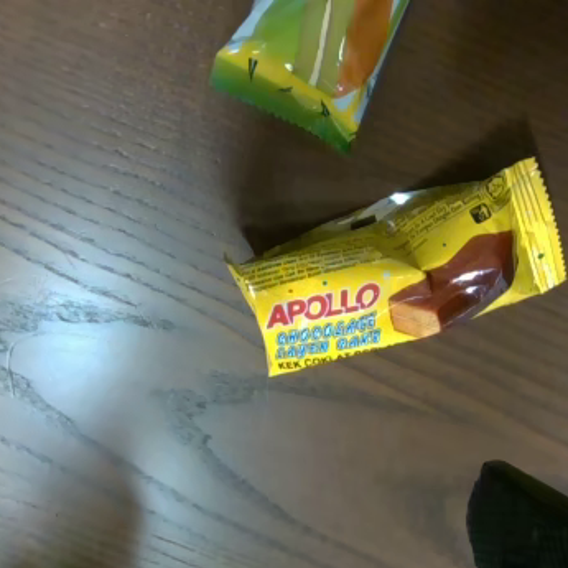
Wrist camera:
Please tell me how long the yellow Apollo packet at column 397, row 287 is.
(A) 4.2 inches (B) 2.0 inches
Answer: A
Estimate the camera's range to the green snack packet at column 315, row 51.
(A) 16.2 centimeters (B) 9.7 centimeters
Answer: A
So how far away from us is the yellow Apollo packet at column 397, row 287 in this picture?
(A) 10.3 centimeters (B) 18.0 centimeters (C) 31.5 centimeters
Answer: B
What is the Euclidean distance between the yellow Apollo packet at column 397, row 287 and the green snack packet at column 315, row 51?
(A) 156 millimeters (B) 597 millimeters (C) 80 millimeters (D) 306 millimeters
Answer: C
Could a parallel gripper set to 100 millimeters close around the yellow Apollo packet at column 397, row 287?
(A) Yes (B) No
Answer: A
